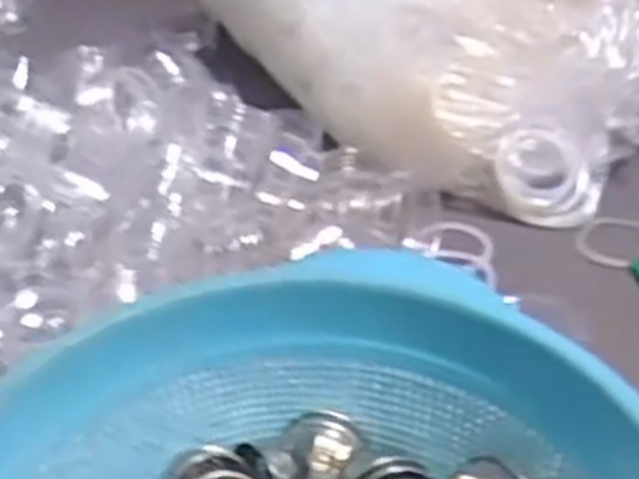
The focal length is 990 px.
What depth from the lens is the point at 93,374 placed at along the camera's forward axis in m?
0.44

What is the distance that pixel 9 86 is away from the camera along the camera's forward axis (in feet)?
2.74

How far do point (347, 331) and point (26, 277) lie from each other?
324 millimetres

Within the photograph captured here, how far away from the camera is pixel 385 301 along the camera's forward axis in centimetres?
44.0

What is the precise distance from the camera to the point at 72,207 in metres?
0.69

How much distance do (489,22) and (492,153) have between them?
3.71 inches

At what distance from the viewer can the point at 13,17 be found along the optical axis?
42.94 inches

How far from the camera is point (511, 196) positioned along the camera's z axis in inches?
28.96

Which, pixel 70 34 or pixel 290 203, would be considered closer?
pixel 290 203

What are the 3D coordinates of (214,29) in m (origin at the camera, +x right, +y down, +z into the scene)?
(-0.107, -0.215, 1.011)

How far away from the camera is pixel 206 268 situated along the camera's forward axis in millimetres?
618

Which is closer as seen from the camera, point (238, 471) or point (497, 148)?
point (238, 471)

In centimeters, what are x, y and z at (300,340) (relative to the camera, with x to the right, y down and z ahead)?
(-0.9, 4.6, 45.6)

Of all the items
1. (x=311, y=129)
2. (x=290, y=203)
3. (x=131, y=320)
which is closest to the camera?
(x=131, y=320)

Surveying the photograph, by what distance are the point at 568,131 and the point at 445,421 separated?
0.35 m

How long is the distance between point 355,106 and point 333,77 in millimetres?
38

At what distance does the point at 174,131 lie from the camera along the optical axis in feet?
2.54

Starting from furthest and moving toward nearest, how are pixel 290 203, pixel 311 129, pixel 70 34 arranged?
pixel 70 34 → pixel 311 129 → pixel 290 203

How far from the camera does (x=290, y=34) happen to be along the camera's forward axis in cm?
79.1

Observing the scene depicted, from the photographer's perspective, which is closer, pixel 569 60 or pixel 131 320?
pixel 131 320

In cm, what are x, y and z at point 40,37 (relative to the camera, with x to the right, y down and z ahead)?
(-32.1, -23.3, 112.3)

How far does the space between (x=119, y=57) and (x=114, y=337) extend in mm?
660

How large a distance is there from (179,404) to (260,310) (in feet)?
0.20
